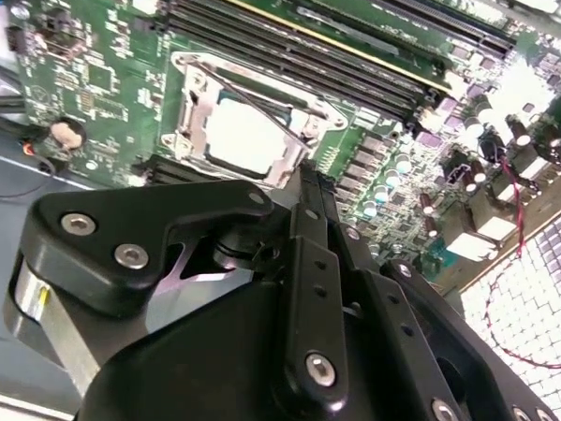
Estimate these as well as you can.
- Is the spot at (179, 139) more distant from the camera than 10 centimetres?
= Yes
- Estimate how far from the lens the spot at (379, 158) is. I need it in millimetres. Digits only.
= 222
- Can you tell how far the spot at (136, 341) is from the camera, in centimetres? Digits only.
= 6.3
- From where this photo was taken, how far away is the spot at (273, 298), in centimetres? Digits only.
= 8.4
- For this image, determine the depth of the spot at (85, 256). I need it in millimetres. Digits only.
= 67
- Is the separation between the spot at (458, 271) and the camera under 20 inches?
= Yes
